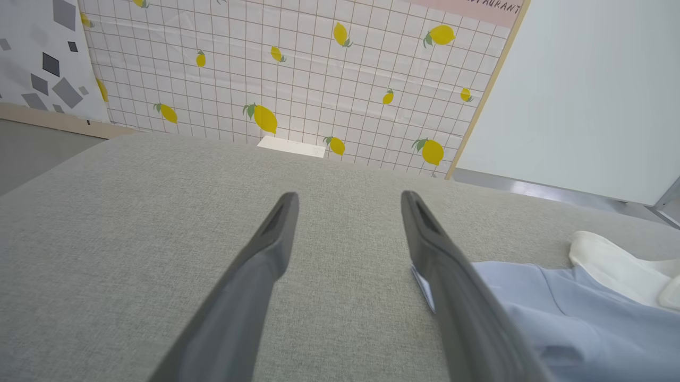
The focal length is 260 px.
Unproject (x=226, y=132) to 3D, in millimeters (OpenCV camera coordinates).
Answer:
(-399, -174, 925)

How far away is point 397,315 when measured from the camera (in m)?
0.198

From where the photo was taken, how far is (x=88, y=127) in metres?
0.946

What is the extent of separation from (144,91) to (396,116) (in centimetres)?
84.9

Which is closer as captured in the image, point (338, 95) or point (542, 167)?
point (338, 95)

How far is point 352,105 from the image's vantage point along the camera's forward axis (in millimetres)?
846

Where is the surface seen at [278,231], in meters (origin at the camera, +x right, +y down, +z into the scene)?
(-0.020, 0.016, 0.084)

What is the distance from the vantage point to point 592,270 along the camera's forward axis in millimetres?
264

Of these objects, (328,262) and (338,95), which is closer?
(328,262)

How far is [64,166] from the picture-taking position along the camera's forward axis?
0.307m

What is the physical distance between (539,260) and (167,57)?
40.61 inches

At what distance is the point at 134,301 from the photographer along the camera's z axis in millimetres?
175

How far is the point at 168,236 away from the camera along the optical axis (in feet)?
0.742

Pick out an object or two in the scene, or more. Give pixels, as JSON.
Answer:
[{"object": "garment", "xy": [574, 318]}]

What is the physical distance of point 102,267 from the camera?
0.192 metres

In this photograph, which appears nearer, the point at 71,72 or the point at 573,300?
the point at 573,300

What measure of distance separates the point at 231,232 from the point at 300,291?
3.52 inches

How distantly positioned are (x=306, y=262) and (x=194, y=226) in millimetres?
112
